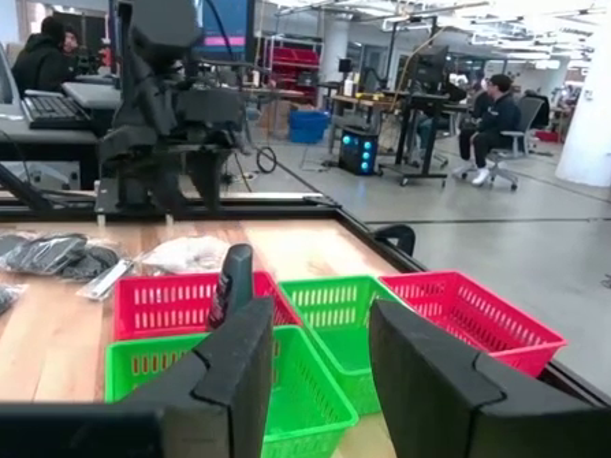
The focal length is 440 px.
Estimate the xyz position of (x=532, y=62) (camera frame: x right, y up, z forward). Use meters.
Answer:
(2.648, 1.952, 5.337)

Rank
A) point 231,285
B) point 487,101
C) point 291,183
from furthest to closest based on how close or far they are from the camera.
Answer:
point 487,101
point 291,183
point 231,285

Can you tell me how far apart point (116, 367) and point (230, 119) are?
0.28m

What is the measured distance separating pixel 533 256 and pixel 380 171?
2222mm

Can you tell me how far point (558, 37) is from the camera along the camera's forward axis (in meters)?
5.21

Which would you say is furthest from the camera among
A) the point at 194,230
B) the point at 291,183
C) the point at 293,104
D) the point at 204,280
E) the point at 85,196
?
the point at 293,104

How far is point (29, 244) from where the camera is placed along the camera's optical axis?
0.55 metres

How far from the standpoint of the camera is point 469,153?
5339 mm

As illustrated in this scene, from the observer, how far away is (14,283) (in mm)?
483

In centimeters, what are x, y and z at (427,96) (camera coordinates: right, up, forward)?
(121.0, 132.8, 451.9)

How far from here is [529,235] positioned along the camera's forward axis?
379.0 cm

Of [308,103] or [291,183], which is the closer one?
[291,183]

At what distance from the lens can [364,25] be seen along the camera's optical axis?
5.10m

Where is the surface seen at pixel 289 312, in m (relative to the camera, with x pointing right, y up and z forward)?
(-0.015, -0.075, 0.397)

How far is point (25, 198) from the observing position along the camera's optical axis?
0.65 metres

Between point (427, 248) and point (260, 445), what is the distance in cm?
328.1

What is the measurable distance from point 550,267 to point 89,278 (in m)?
3.34

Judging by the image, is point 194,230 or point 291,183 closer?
point 194,230

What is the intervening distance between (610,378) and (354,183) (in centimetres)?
301.3

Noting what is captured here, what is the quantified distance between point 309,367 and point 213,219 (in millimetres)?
465

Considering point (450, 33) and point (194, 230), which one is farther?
point (450, 33)

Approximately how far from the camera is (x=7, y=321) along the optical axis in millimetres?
415

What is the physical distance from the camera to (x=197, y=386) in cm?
6.1
